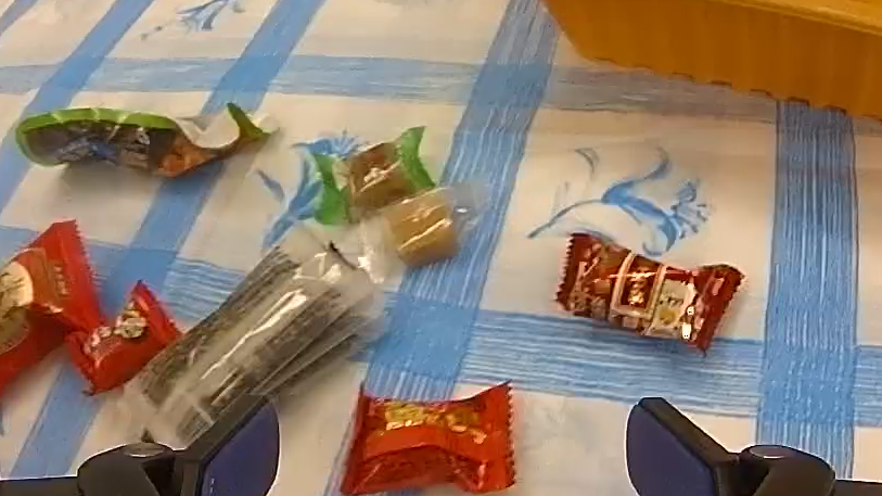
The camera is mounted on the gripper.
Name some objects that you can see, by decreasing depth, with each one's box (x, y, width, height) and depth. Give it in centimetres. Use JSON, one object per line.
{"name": "green snack packet", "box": [15, 104, 253, 74], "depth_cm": 31.3}
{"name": "green snack packet", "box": [316, 127, 120, 99], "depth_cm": 28.5}
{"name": "clear plastic snack packet", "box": [347, 182, 140, 102], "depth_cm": 26.8}
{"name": "red candy packet", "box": [67, 283, 114, 112], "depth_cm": 25.5}
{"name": "clear plastic snack packet", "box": [123, 227, 259, 222], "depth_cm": 24.6}
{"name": "dark red candy bar", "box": [557, 233, 186, 120], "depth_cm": 23.4}

